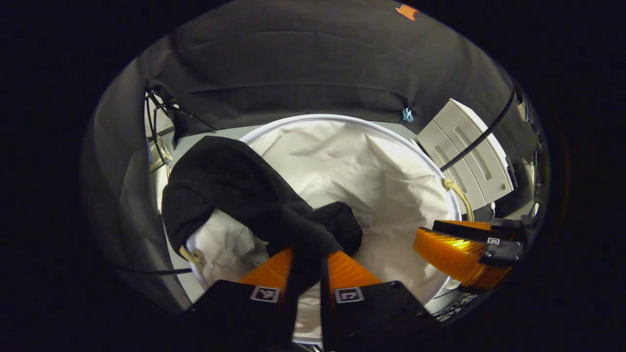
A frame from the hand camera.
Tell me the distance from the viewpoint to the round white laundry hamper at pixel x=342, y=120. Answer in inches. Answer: 9 in
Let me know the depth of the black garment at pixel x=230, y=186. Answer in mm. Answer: 138 mm
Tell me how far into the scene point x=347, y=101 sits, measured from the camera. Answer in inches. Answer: 32 in
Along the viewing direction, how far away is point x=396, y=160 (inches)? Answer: 10 in
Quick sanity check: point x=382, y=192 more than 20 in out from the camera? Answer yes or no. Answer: no
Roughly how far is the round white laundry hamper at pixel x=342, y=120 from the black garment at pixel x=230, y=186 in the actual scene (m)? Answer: 0.20 m
